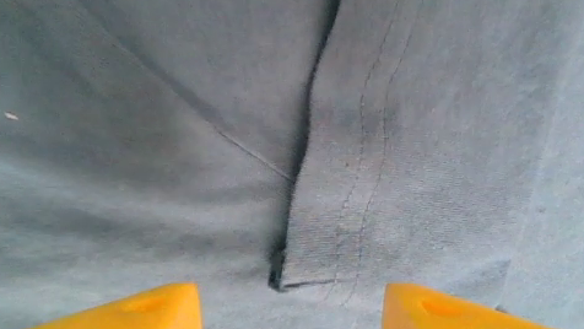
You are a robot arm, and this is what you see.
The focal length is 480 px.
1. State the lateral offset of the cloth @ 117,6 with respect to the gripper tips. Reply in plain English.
Estimate: 1.3 inches left.
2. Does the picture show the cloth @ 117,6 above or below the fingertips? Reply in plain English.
In the picture, the cloth @ 117,6 is above the fingertips.
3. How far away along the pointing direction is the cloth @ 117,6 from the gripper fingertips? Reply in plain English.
Close to 1.0 inches.
